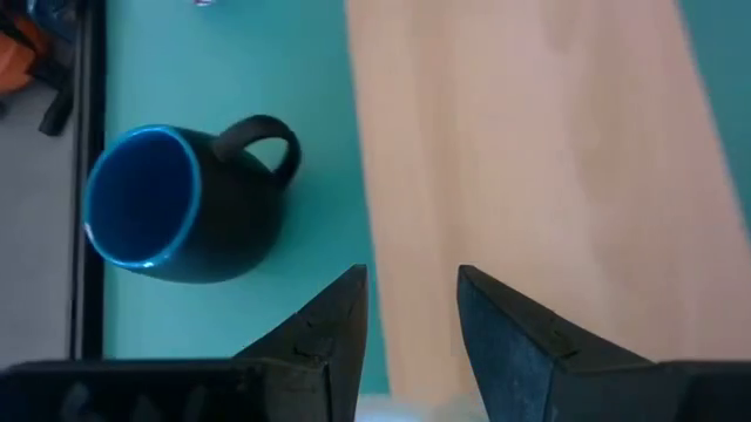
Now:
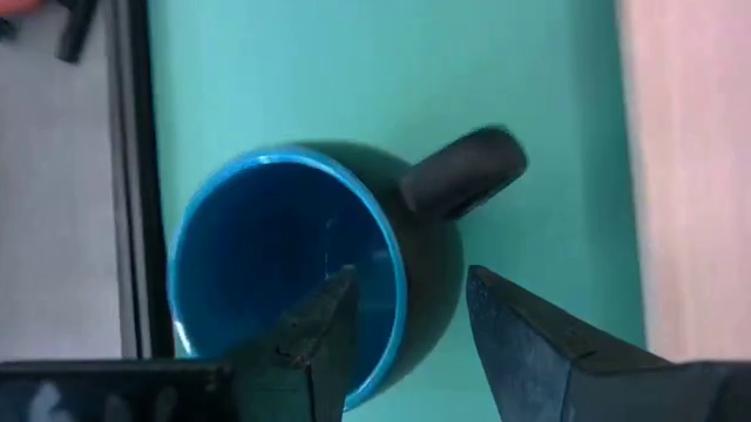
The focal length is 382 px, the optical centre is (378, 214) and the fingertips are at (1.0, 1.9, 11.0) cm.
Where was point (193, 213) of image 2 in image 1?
[97, 177]
